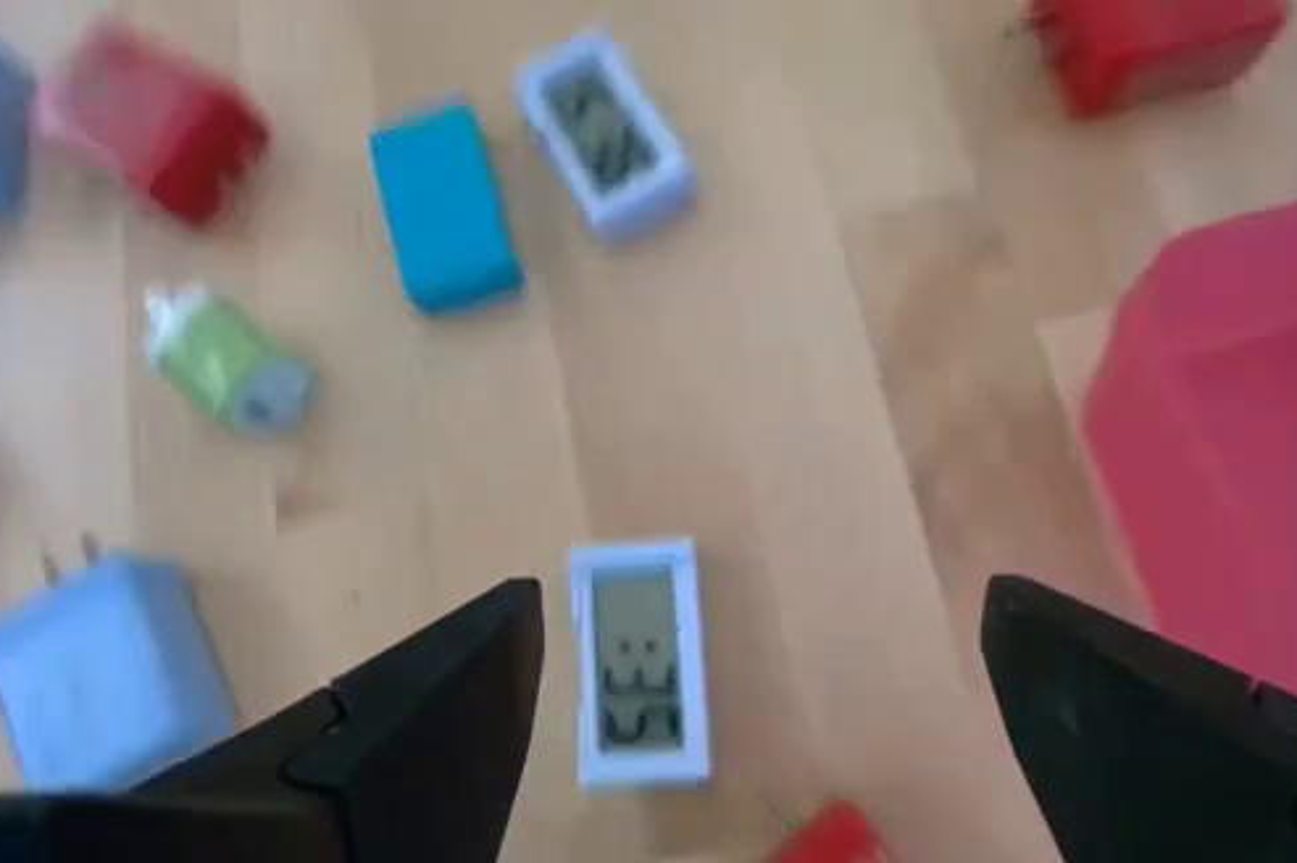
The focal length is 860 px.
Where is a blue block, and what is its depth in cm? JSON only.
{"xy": [443, 201], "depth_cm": 26.3}
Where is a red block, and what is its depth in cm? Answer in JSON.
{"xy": [138, 109], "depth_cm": 26.9}
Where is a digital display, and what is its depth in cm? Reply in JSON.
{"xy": [635, 622], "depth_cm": 23.2}
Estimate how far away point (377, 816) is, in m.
0.063
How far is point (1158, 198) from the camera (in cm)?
25.9
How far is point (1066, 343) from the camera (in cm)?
25.1
